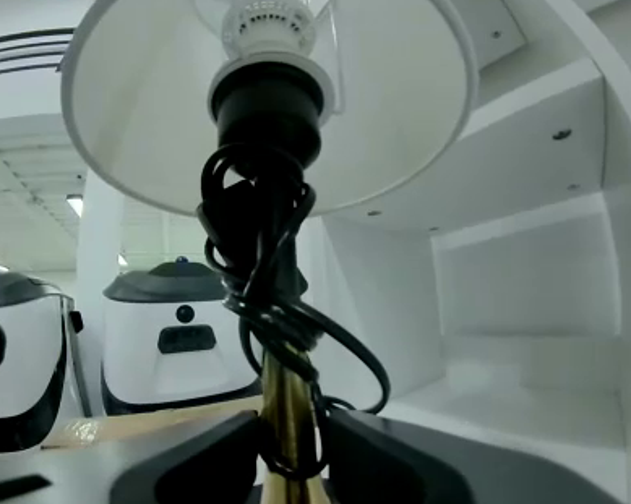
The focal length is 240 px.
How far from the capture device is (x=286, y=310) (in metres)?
0.084

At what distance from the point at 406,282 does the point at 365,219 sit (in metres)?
0.104

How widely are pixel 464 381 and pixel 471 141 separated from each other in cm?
31.2

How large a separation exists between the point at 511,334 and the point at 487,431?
132mm

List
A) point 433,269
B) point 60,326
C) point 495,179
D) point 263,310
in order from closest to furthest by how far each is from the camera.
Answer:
point 263,310 < point 495,179 < point 433,269 < point 60,326

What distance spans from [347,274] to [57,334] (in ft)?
2.955

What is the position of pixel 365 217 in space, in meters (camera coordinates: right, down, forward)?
(0.056, -0.039, 0.278)

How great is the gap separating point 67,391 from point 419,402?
0.947m

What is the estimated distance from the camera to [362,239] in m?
0.286

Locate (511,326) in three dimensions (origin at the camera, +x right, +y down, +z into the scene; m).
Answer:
(0.259, 0.087, 0.272)

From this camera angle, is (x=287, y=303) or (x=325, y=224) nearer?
(x=287, y=303)

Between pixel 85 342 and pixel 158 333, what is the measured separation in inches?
33.59

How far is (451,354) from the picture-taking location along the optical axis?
32.8 centimetres

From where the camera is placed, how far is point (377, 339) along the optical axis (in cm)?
26.4

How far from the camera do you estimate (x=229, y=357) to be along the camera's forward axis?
0.656 meters

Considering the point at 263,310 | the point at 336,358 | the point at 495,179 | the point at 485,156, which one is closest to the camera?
the point at 263,310

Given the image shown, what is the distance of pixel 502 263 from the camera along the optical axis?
29.3 cm

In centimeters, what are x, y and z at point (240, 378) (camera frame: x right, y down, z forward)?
(-22.3, 38.2, 65.6)

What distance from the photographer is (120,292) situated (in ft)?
1.796

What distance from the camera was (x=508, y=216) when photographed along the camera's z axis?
28.5 centimetres

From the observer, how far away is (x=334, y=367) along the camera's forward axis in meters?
0.229

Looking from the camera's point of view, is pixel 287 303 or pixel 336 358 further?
pixel 336 358

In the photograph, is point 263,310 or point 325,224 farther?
point 325,224
